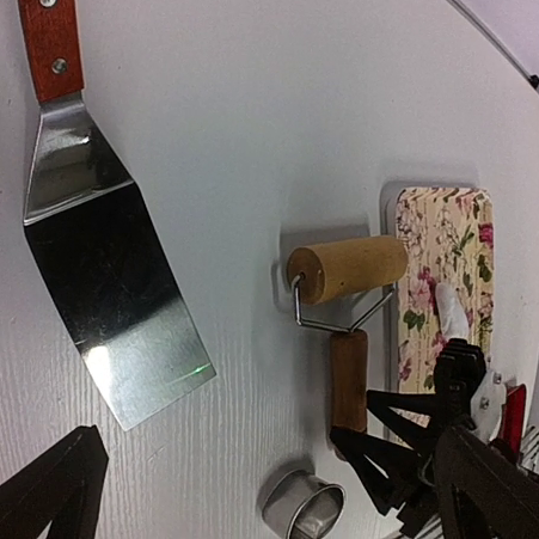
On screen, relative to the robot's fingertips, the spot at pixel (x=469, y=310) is higher.
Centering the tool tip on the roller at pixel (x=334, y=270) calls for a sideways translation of 1.6 inches right.
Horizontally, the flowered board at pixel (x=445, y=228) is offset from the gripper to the right.
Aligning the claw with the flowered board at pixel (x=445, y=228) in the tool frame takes 7.3 inches right and 3.0 inches down.
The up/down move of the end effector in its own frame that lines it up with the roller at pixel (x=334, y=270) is 1.8 inches down.
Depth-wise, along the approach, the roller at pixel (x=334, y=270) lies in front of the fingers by 6.9 inches.
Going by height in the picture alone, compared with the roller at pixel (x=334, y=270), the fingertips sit lower.
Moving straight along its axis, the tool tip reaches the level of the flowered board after 12.7 inches.
